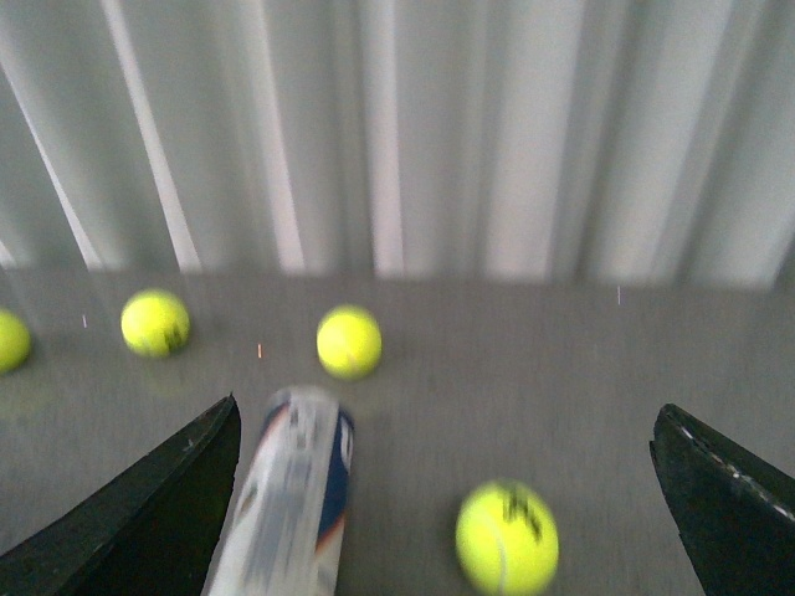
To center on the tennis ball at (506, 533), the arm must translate right.
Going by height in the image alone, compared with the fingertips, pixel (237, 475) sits lower.
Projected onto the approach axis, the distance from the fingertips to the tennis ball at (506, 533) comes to 121 mm.
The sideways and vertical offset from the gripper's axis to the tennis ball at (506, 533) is 60 mm right and 211 mm down.
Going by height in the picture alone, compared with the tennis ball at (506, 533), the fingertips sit higher.
